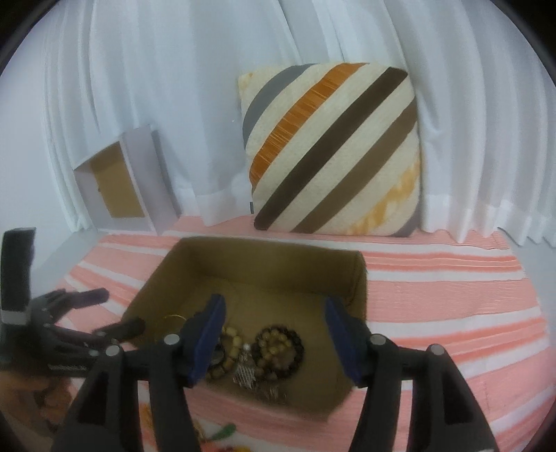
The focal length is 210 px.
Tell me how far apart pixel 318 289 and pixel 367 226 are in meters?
0.18

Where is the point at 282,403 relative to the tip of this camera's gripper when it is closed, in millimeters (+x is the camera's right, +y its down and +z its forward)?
(8, 151, 65)

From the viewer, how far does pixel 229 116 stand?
1.402 ft

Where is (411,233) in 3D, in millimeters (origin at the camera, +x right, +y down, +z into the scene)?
(305, -15, 405)

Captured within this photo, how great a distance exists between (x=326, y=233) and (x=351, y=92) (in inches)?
11.83

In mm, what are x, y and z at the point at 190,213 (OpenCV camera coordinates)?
(-259, -84, 625)

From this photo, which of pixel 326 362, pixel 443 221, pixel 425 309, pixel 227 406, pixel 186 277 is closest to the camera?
pixel 227 406

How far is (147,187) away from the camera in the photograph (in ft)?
1.63

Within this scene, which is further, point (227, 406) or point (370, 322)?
point (370, 322)

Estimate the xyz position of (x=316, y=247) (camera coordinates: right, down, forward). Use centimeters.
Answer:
(5.5, 1.0, 27.5)

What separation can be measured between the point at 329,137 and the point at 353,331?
1.188ft

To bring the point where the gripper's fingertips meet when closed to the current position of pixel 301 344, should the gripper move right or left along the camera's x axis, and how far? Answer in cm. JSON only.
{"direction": "right", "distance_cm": 3.3}

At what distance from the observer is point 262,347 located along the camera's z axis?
0.24 meters

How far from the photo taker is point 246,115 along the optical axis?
404mm

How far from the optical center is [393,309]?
27.8cm

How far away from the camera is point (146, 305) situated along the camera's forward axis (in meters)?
0.27

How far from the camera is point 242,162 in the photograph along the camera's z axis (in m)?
0.50

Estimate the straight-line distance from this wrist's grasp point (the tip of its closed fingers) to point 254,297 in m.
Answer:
0.22

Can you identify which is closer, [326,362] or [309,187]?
[326,362]

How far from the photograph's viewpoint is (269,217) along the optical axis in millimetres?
474

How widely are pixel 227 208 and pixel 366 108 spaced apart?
407 mm

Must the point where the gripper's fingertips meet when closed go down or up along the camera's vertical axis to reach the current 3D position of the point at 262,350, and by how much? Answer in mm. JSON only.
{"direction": "down", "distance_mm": 100}

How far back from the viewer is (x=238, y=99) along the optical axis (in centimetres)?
41.3

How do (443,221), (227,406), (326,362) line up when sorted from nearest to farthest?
(227,406) < (326,362) < (443,221)

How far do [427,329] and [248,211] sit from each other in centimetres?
48.8

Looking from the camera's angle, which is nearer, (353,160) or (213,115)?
(353,160)

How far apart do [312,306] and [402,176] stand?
0.30 meters
